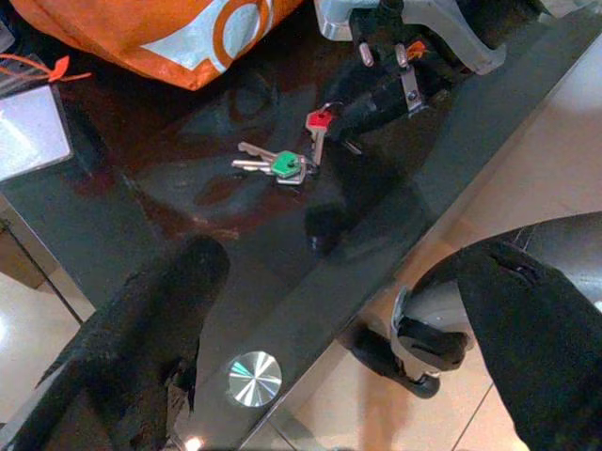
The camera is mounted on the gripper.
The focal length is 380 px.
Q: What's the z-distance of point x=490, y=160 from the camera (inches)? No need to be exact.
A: 12 inches
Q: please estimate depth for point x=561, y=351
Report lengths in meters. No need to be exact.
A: 0.07 meters
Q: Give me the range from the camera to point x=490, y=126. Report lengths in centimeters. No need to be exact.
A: 30 centimeters
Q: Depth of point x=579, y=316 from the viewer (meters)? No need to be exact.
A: 0.07 meters
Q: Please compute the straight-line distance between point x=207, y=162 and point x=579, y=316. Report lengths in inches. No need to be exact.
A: 11 inches
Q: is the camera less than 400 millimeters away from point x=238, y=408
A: yes
